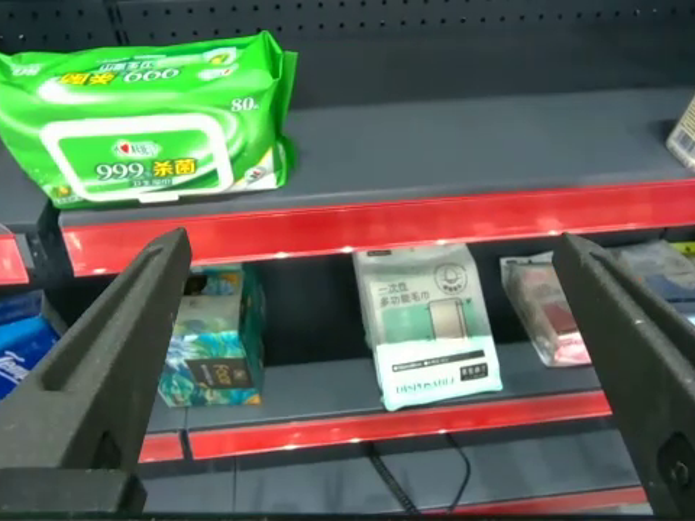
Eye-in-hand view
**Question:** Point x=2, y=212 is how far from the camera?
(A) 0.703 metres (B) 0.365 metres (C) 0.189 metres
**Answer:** (B) 0.365 metres

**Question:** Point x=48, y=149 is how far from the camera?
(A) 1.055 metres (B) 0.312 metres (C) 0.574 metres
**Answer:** (B) 0.312 metres

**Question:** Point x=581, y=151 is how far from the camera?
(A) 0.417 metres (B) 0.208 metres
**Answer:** (A) 0.417 metres

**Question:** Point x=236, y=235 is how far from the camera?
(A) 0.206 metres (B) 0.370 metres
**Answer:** (B) 0.370 metres

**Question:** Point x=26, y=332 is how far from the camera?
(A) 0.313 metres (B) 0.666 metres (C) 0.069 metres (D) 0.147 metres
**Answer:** (B) 0.666 metres

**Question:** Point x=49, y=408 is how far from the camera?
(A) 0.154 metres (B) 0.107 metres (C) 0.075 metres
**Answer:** (C) 0.075 metres

